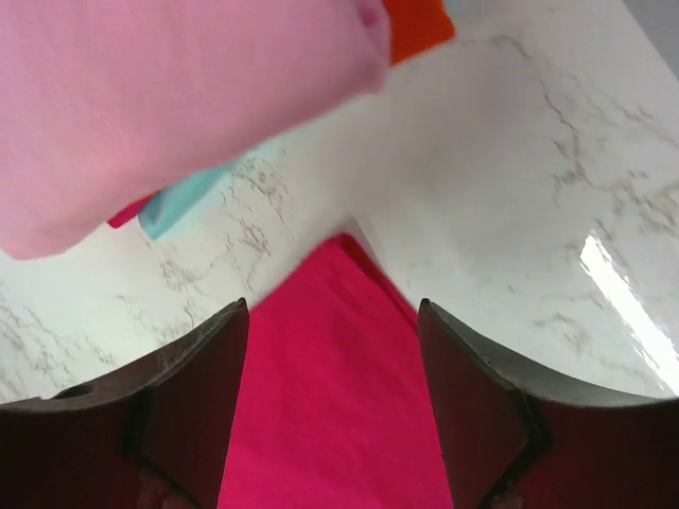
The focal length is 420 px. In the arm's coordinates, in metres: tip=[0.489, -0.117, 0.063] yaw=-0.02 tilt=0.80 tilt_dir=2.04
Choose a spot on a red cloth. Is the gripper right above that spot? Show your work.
Red cloth: at (335, 428)
Going straight down, the gripper lands at: (376, 284)
Error right in the image ≈ -0.021 m
Error up in the image ≈ -0.080 m
Image right, in the arm's axes = (cos(yaw), sin(yaw)) = (cos(-0.02), sin(-0.02)) = (1.000, -0.020)
Image up, in the arm's axes = (-sin(yaw), cos(yaw)) = (0.020, 1.000)
Move = error right × image right + error up × image up = -0.021 × (1.000, -0.020) + (-0.080) × (0.020, 1.000) = (-0.023, -0.080) m
New position = tip + move = (0.489, -0.117) + (-0.023, -0.080) = (0.466, -0.197) m
Length of the move = √((-0.023)² + (-0.080)²) = 0.083 m
Lined up (within 0.02 m)? 0.083 ≥ 0.02, so no
